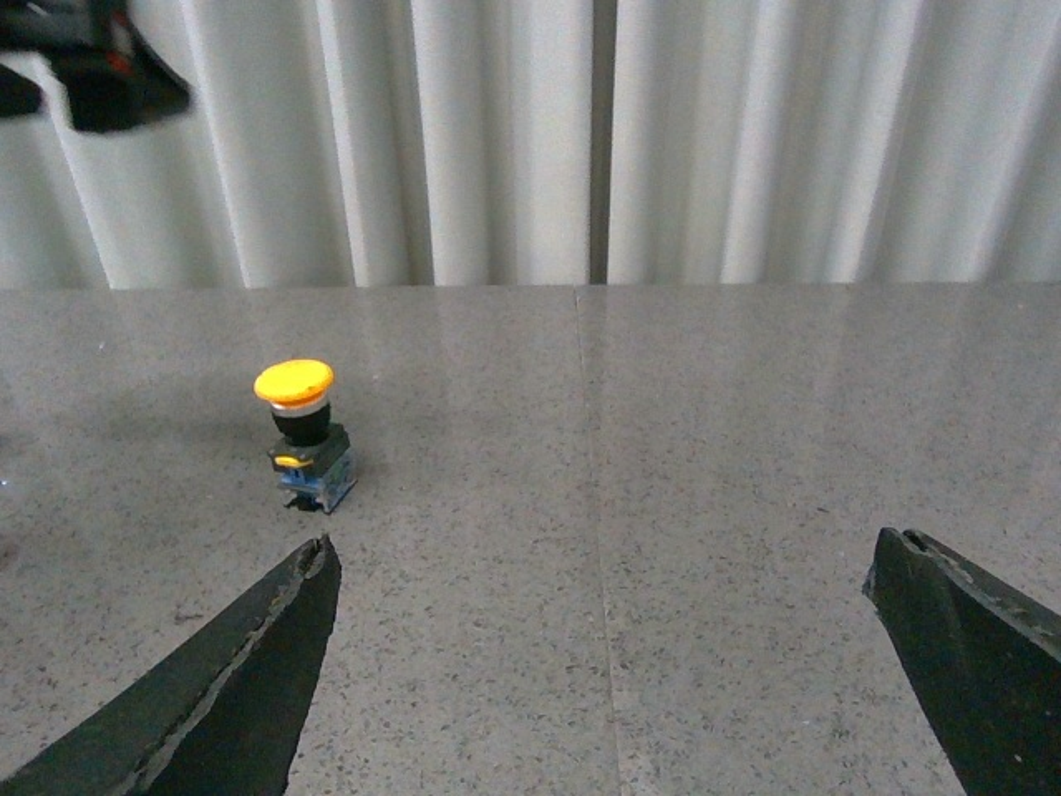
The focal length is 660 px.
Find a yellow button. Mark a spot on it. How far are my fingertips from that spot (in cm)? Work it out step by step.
Where the fingertips would meet: at (582, 554), depth ≈ 10.0 cm
Yellow button: at (292, 382), depth ≈ 32.8 cm
Ahead = object depth - fingertip depth = 32.8 - 10.0 = 22.8 cm
Right of the fingertips ≈ -12.6 cm
Down from the fingertips ≈ -3.4 cm
Total distance = sqrt(ahead^2 + right^2 + down^2) = sqrt(22.8^2 + (-12.6)^2 + (-3.4)^2) = 26.3 cm
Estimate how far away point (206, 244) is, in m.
0.710
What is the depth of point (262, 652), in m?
0.076
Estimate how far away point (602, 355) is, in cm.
52.1
